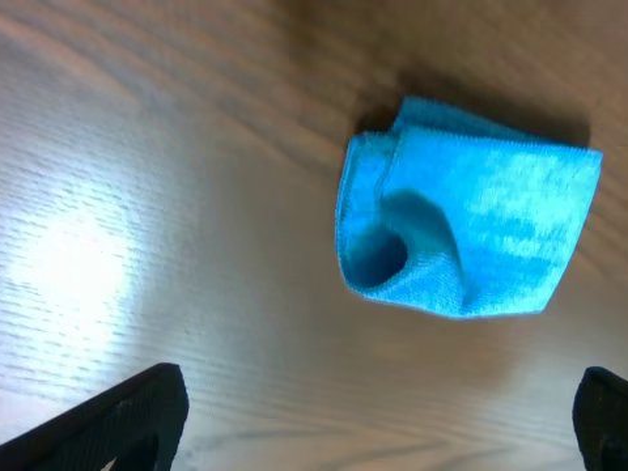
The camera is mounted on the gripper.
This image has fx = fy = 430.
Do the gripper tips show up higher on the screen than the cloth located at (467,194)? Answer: no
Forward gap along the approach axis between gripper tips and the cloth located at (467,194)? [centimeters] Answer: 15.1 cm
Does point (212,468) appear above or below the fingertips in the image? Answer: below
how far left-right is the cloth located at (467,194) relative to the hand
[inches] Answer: right: 2.0 in
